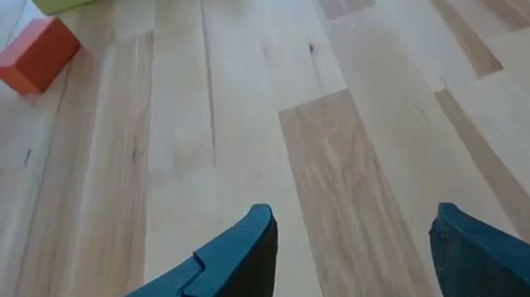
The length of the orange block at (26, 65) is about 2.6in.
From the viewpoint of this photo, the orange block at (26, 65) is 12.4in away.
